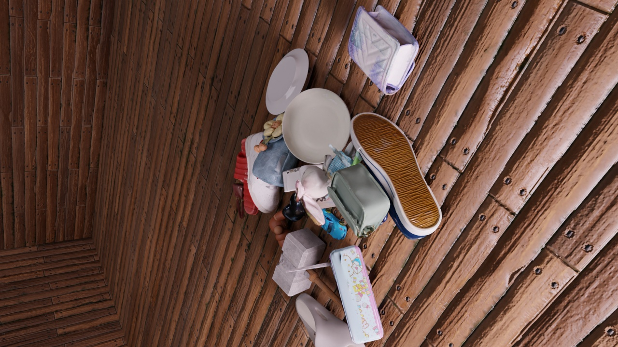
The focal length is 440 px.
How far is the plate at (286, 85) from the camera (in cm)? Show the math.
Edges: (301, 48), (272, 114)
Physical size parallel to the image plane ≈ 19.3 cm
Size in pixels = √((301 - 272)² + (114 - 48)²) = 72 px
Depth = focal length × physical size / size in pixels = 440 × 19.3 / 72 = 117.9 cm
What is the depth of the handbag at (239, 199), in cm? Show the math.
Edges: (238, 183), (240, 217)
Physical size parallel to the image plane ≈ 11.7 cm
Size in pixels = √((240 - 238)² + (217 - 183)²) = 34 px
Depth = focal length × physical size / size in pixels = 440 × 11.7 / 34 = 151.4 cm
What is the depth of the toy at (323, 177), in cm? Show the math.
Edges: (342, 151), (306, 213)
Physical size parallel to the image plane ≈ 16.3 cm
Size in pixels = √((342 - 306)² + (213 - 151)²) = 72 px
Depth = focal length × physical size / size in pixels = 440 × 16.3 / 72 = 99.6 cm
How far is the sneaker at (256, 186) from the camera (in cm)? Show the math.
Edges: (247, 137), (271, 212)
Physical size parallel to the image plane ≈ 23.0 cm
Size in pixels = √((271 - 247)² + (212 - 137)²) = 79 px
Depth = focal length × physical size / size in pixels = 440 × 23.0 / 79 = 128.1 cm
